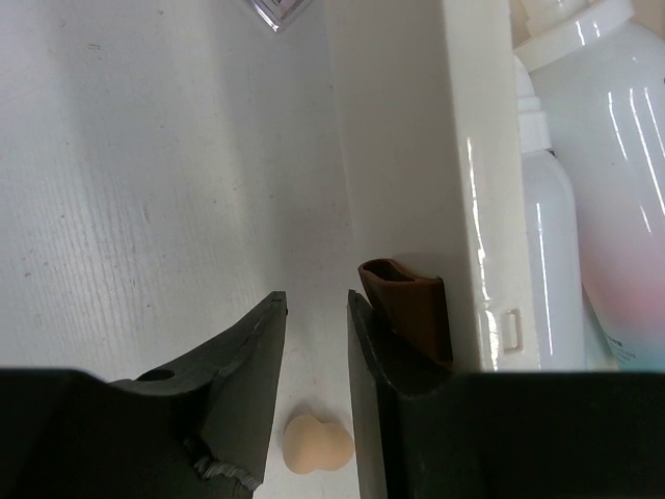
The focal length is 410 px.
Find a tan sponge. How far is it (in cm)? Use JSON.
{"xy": [317, 444], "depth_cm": 28.5}
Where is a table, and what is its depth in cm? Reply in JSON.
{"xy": [156, 156], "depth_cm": 26.0}
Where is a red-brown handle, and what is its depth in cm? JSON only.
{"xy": [410, 301], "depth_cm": 9.7}
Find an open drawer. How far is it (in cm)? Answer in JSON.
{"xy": [457, 125], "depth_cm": 7.9}
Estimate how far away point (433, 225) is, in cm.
9.6
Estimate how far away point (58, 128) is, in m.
0.243
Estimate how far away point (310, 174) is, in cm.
29.0
